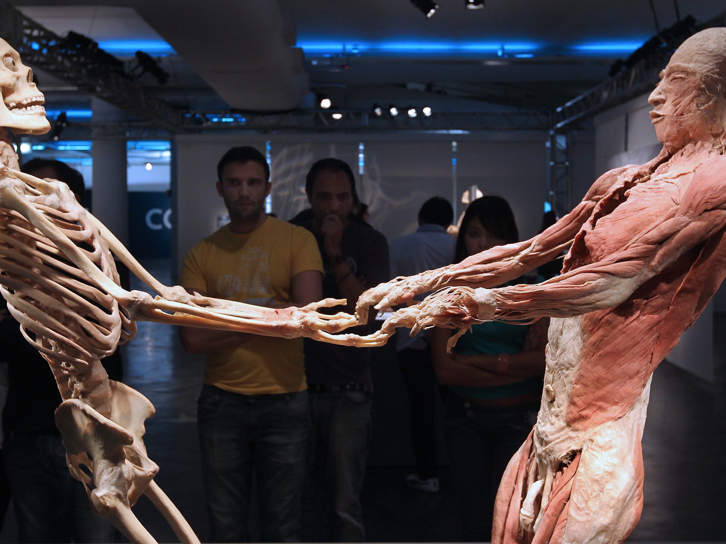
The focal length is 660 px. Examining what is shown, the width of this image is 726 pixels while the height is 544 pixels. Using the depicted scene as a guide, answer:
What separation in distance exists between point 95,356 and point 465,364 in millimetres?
1695

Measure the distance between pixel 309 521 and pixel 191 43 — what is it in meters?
5.25

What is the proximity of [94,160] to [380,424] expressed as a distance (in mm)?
11856

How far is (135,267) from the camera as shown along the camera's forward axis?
165 centimetres

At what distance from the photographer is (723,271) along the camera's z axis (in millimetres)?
1532

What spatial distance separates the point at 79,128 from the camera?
15522mm

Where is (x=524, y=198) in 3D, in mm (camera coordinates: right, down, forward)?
(3048, -1384, 12590)

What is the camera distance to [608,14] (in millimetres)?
9064

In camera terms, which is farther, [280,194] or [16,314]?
[280,194]

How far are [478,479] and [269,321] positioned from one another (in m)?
1.71

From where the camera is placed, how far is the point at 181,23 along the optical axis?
6441 mm

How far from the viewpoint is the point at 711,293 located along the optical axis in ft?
5.16

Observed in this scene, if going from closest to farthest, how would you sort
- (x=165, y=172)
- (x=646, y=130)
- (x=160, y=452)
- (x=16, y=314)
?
(x=16, y=314) → (x=160, y=452) → (x=646, y=130) → (x=165, y=172)

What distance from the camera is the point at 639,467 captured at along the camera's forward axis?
5.07 ft

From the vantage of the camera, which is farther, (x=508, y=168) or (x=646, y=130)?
(x=508, y=168)

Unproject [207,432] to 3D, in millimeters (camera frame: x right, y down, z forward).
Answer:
(-643, 665, 2742)

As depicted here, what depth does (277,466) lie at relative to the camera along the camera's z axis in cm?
275

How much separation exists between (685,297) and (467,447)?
1.50 m

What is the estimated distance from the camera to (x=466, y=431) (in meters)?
2.86

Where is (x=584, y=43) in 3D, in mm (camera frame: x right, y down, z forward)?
(3539, -3661, 10686)

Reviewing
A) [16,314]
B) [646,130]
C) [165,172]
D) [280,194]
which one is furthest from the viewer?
[165,172]

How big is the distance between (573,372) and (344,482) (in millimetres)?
1636

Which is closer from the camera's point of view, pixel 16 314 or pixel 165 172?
pixel 16 314
